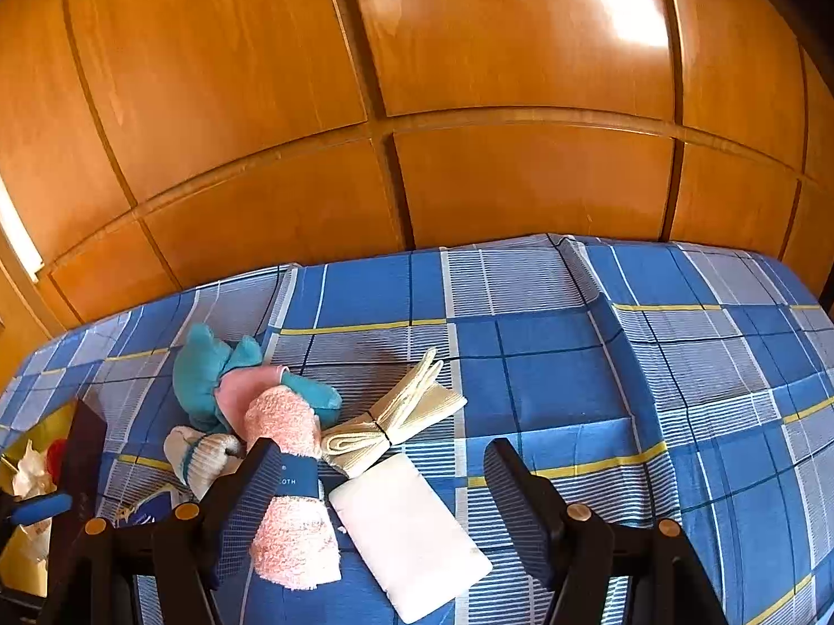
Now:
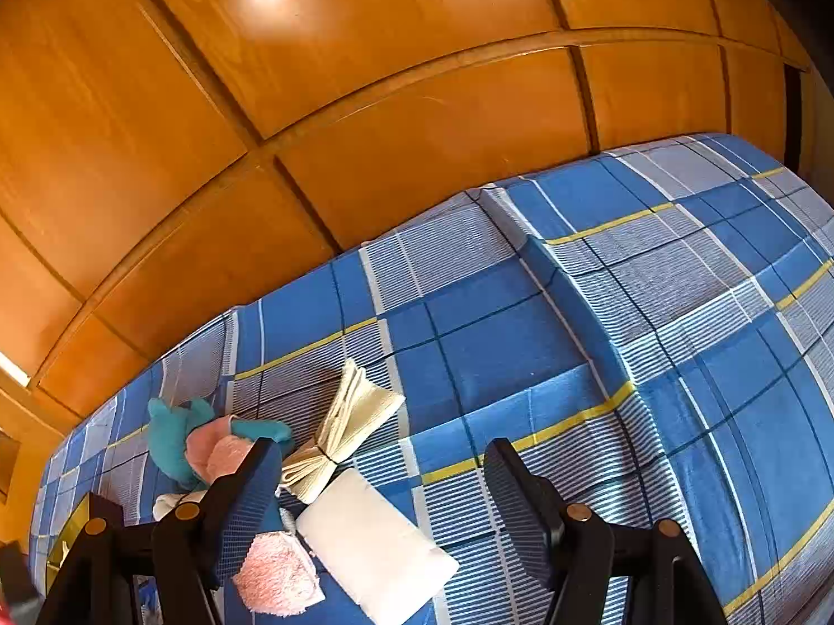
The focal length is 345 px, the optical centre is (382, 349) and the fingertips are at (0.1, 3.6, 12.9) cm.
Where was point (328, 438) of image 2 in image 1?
[391, 417]
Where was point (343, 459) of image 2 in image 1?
[397, 442]
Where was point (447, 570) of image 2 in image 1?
[479, 572]
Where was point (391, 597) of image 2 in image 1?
[417, 589]
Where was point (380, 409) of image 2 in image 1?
[443, 405]
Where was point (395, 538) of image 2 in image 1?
[435, 531]
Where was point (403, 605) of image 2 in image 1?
[427, 599]
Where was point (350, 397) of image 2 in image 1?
[423, 385]
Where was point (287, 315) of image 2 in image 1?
[351, 289]
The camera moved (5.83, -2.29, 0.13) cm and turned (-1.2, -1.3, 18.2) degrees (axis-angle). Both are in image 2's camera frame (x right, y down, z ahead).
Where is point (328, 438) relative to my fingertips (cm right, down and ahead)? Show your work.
Same point in image 1: (391, 417)
Lens distortion: small
Corrected for the turn = (391, 417) rotated by (1.2, 1.3, -18.2) degrees = (418, 402)
Parallax in x = 418 - 328 = 90 px
Pixels from centre = 418 - 382 = 36 px
Depth = (focal length * move right - pixels from centre * move ahead) / parallax = (345 * 5.83 - 36 * 0.13) / 90 = (2011.35 - 4.68) / 90 = 2006.67 / 90 = 22.3 cm
Right of the camera ≈ -3.6 cm
Down from the camera ≈ 6.0 cm
From the fingertips = (right, down, depth) - fingertips = (-3.6, 6.0, 22.3) - (0.1, 3.6, 12.9) = (-3.7, 2.4, 9.4) cm
Between the fingers? no
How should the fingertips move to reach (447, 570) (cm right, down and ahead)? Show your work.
Same point in image 1: (479, 572)
Lens distortion: too large to triangulate
Estimated depth ≈ 15.1 cm
Right of the camera ≈ 3.4 cm
Down from the camera ≈ 11.6 cm
From the fingertips = (right, down, depth) - fingertips = (3.4, 11.6, 15.1) - (0.1, 3.6, 12.9) = (3.3, 8.0, 2.2) cm
Between the fingers? no
